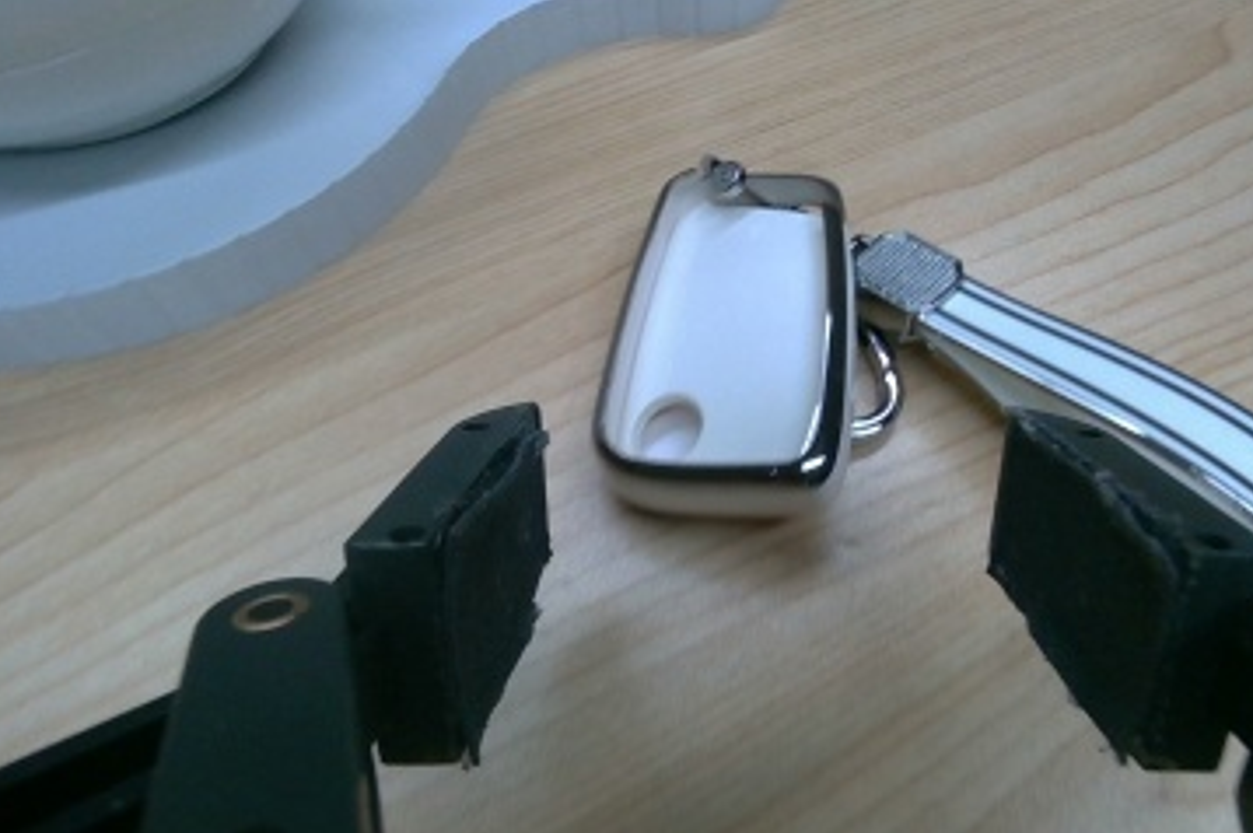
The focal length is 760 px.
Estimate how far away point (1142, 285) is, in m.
0.155
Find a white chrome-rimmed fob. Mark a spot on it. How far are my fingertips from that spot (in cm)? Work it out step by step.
Where the fingertips would meet: pixel (765, 467), depth: about 11.4 cm
White chrome-rimmed fob: pixel (722, 425), depth: about 12.0 cm
Forward = object depth - fingertip depth = 12.0 - 11.4 = 0.6 cm
Right of the fingertips: about -0.6 cm
Down from the fingertips: about -0.6 cm
Distance = sqrt(forward^2 + right^2 + down^2) = sqrt(0.6^2 + (-0.6)^2 + (-0.6)^2) = 1.0 cm
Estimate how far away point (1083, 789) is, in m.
0.107
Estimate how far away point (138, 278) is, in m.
0.137
